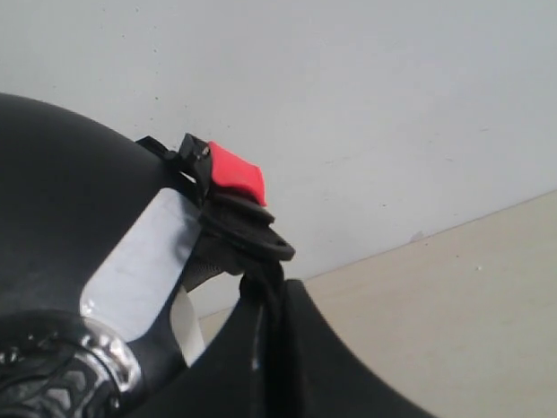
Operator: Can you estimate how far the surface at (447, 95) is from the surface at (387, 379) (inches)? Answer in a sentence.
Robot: Measured point to point, the surface at (387, 379) and the surface at (447, 95) are 11.8 inches apart.
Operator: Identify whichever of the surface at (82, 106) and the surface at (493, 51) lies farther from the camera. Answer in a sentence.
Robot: Looking at the surface at (82, 106) and the surface at (493, 51), the one further back is the surface at (82, 106).
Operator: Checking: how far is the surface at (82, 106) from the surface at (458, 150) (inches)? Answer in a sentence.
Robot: From the surface at (82, 106) to the surface at (458, 150) it is 18.3 inches.
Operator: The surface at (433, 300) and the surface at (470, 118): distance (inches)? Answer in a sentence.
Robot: In the real scene, the surface at (433, 300) and the surface at (470, 118) are separated by 8.0 inches, point to point.
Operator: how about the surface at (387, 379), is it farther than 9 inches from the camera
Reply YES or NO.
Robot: YES
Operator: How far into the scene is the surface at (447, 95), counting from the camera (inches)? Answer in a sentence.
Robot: The surface at (447, 95) is at a depth of 18.7 inches.
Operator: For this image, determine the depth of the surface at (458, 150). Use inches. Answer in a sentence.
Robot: From the lens, the surface at (458, 150) is about 20.2 inches away.
